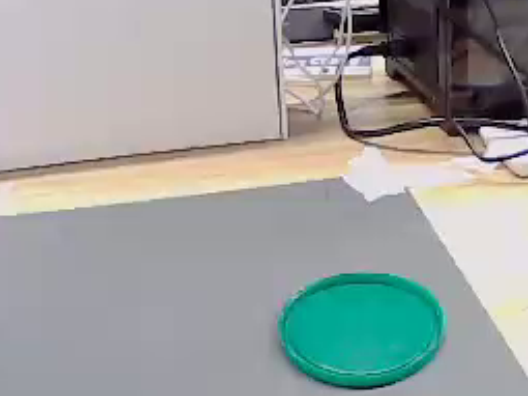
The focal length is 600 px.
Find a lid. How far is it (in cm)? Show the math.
Position in the image: (361, 328)
Edge pixels: (280, 330), (442, 330)
Apparent size = 442 - 280 = 162 px
Real size ≈ 8.3 cm
Depth = focal length * real size / apparent size = 600 * 8.3 / 162 = 30.7 cm
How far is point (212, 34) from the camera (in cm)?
49.3
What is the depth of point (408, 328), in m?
0.292
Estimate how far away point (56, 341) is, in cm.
28.4
